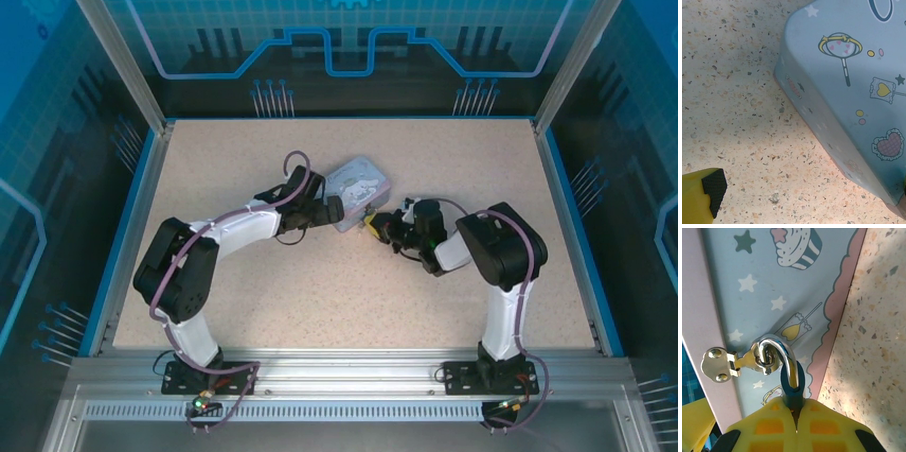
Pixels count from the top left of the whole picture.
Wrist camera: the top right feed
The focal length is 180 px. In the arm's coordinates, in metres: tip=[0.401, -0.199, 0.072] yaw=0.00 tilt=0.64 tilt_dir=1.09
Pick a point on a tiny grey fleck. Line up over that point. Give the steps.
Tiny grey fleck: at (774, 198)
Going straight down, the gripper lands at: (789, 159)
Gap right in the image ≈ -0.012 m
Gap up in the image ≈ -0.030 m
Image right, in the arm's axes = (cos(yaw), sin(yaw)) = (cos(0.00), sin(0.00)) = (1.000, 0.000)
Image up, in the arm's axes = (-sin(yaw), cos(yaw)) = (0.000, 1.000)
Move = gap right × image right + gap up × image up = -0.012 × (1.000, 0.000) + (-0.030) × (0.000, 1.000) = (-0.012, -0.030) m
Target = tip + move = (0.401, -0.199) + (-0.012, -0.030) = (0.389, -0.229) m
Length of the move = √((-0.012)² + (-0.030)²) = 0.032 m
Lined up to begin with (within 0.02 m)? 0.032 ≥ 0.02, so no
